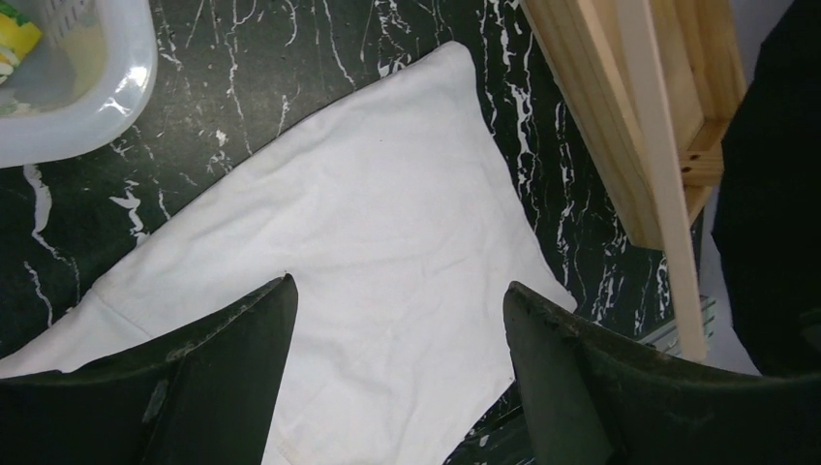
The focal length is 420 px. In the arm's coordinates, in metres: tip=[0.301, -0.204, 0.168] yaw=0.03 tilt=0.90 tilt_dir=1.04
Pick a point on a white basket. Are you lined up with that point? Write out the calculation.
White basket: at (76, 92)
Where the gripper would land if lowered straight down: (270, 235)
Gap right in the image: about -0.089 m
Gap up in the image: about 0.066 m
Image right, in the arm's axes = (cos(yaw), sin(yaw)) = (cos(0.03), sin(0.03)) = (1.000, 0.030)
Image up, in the arm's axes = (-sin(yaw), cos(yaw)) = (-0.030, 1.000)
Move = gap right * image right + gap up * image up = -0.089 * (1.000, 0.030) + 0.066 * (-0.030, 1.000) = (-0.091, 0.063) m
New position = tip + move = (0.301, -0.204) + (-0.091, 0.063) = (0.210, -0.141) m
Distance to move = sqrt((-0.091)^2 + 0.063^2) = 0.111 m
Lined up (within 0.02 m)? 0.111 >= 0.02, so no
